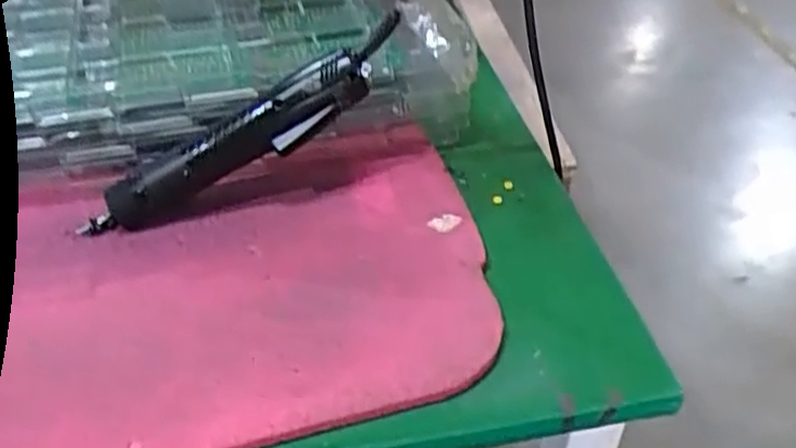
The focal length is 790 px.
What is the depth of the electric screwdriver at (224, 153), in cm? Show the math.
Edges: (82, 235), (366, 60)
True span across the line of sight: about 24.5 cm
Apparent span = sqrt((366 - 82)^2 + (235 - 60)^2) = 334 px
Depth = focal length * true span / apparent span = 790 * 24.5 / 334 = 57.9 cm
